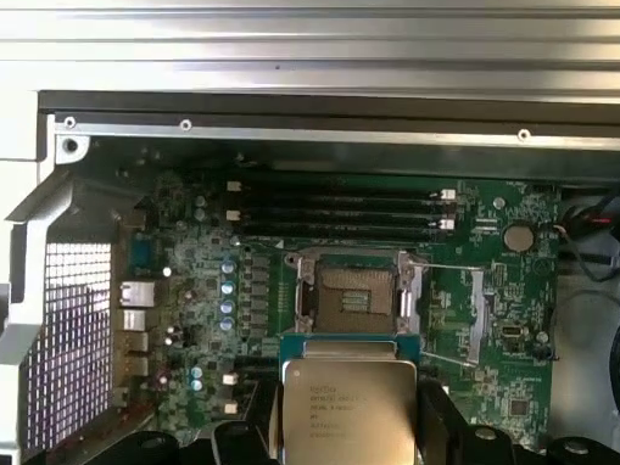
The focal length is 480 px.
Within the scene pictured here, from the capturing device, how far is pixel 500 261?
1.131 ft

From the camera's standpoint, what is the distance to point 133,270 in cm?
34.6

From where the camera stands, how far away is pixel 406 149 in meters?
0.238

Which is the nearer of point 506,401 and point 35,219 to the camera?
point 35,219

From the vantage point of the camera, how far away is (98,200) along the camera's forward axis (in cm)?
25.5

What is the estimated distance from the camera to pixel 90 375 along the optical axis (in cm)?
28.5

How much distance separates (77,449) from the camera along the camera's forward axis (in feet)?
0.869

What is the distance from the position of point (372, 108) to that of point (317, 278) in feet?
0.562

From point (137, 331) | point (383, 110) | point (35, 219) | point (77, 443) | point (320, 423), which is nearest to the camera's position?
point (320, 423)

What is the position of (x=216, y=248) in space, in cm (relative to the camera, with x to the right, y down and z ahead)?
(-6.9, 1.2, 35.3)

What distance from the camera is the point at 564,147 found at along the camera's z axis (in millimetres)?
199

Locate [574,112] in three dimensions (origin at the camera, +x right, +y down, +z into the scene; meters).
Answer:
(0.107, -0.049, 0.196)

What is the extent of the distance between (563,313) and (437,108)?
227 millimetres

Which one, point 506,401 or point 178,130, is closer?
point 178,130

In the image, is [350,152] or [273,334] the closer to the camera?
[350,152]

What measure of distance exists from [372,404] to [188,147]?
0.597ft

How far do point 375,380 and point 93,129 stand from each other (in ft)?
0.521

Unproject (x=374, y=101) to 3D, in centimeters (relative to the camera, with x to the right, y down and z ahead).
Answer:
(2.6, -5.4, 20.0)

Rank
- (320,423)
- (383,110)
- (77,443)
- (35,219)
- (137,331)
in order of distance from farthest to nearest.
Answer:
(137,331) > (77,443) > (35,219) > (383,110) > (320,423)

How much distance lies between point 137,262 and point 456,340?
239 millimetres

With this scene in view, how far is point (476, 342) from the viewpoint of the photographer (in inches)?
11.31

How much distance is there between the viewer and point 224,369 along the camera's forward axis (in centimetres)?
34.9
